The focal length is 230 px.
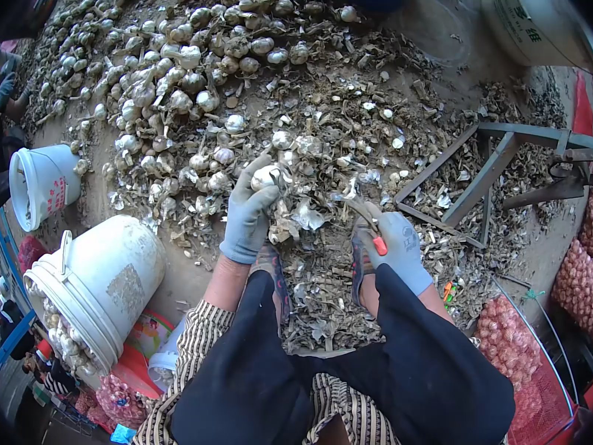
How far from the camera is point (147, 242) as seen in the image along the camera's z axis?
0.540 m

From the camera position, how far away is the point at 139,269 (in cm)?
47.1

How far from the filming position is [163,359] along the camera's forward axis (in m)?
0.427

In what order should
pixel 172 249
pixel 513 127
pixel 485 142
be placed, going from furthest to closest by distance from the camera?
pixel 172 249
pixel 485 142
pixel 513 127

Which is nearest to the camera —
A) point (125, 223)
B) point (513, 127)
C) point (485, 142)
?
point (513, 127)

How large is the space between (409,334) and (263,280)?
241mm

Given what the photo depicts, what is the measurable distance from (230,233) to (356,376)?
0.305 meters

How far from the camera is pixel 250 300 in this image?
30.0 centimetres

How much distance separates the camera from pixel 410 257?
33.8 cm

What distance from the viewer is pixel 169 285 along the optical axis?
665 mm

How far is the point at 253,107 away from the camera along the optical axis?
0.448 m

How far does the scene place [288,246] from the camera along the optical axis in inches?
21.70

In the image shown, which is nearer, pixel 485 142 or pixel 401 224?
pixel 401 224

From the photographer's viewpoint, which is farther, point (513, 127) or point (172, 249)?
point (172, 249)

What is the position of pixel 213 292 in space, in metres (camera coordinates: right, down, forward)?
(-0.131, 0.109, 0.330)

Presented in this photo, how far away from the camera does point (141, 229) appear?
0.546 metres

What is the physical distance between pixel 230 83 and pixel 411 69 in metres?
0.417

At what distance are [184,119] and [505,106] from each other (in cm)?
83.7

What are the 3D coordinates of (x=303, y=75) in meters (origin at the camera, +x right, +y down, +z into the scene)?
(0.014, -0.308, 0.409)

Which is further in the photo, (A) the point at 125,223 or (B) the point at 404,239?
(A) the point at 125,223

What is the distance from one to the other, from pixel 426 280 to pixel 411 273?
4.3 cm

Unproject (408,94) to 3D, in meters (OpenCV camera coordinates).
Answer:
(0.257, -0.295, 0.420)

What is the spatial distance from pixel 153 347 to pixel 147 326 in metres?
0.095
